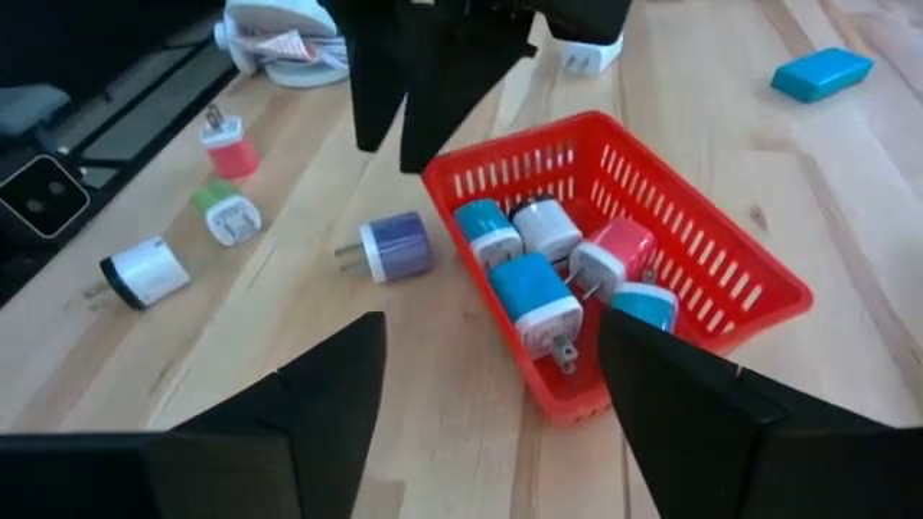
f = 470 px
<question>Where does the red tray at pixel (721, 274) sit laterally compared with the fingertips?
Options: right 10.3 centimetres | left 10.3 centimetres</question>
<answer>right 10.3 centimetres</answer>
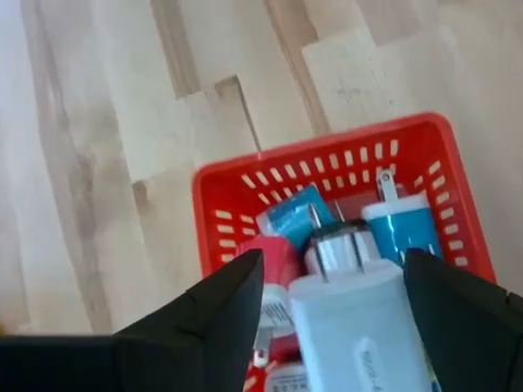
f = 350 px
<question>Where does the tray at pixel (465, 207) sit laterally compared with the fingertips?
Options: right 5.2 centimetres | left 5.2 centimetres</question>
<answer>right 5.2 centimetres</answer>
